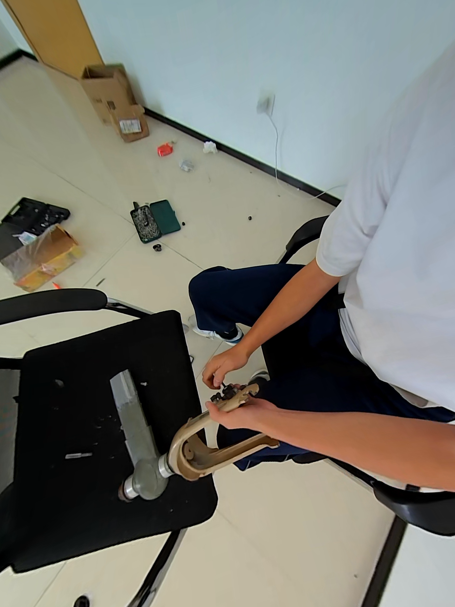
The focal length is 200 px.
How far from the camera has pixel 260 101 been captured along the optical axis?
3.209 ft

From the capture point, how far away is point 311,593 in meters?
0.702

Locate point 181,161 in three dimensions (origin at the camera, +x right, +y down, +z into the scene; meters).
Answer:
(-0.298, -0.924, 1.295)

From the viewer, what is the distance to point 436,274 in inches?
8.71

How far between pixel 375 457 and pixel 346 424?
0.046 meters

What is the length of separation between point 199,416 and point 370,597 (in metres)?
0.968

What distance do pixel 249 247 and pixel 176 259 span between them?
441 mm

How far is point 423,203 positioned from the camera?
0.202 meters

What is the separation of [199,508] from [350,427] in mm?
381

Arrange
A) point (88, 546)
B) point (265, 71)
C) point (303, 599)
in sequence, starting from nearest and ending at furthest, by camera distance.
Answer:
point (88, 546)
point (303, 599)
point (265, 71)

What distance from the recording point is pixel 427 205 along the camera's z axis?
20.0cm

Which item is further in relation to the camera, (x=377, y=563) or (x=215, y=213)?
(x=215, y=213)

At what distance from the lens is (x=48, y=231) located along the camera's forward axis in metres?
1.025

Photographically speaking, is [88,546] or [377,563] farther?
[377,563]

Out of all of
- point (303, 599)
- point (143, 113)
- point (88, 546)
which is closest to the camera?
point (88, 546)

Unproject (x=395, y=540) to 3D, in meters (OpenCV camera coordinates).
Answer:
(0.596, 0.837, 0.706)

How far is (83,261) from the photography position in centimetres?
107.8

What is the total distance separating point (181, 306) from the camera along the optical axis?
129.0 centimetres

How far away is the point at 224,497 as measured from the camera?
0.827 m

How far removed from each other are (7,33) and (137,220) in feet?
4.727

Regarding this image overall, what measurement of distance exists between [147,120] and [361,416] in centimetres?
176.1

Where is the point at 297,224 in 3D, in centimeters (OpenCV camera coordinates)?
(42.0, -47.2, 119.8)

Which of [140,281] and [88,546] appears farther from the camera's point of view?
[140,281]
